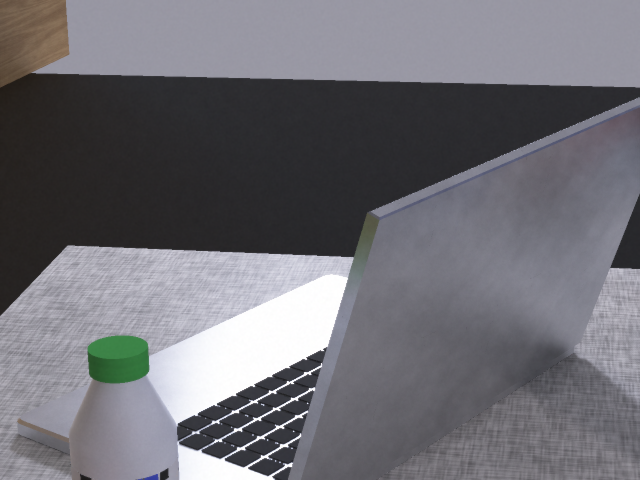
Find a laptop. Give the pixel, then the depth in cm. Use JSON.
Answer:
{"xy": [406, 320], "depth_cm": 86.1}

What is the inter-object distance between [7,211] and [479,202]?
327.6 centimetres

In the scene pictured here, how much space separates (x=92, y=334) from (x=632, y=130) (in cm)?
43.9

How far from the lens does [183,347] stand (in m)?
1.12

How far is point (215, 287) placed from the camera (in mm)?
1266

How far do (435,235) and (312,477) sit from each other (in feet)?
0.51

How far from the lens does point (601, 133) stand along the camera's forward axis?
951 mm

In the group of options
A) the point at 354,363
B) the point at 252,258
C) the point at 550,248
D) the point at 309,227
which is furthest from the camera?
the point at 309,227

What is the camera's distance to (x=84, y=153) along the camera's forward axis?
178.02 inches

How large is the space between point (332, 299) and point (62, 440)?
0.29 m

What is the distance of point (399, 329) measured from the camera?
860 mm

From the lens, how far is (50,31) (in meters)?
5.66

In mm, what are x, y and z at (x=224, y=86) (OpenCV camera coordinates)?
(-327, -525, 5296)

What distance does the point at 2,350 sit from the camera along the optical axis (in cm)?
114.8

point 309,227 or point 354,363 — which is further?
point 309,227

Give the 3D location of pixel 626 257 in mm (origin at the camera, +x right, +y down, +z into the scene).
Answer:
(715, 41, 3611)

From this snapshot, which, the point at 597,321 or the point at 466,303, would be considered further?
the point at 597,321

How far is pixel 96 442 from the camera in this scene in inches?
29.94
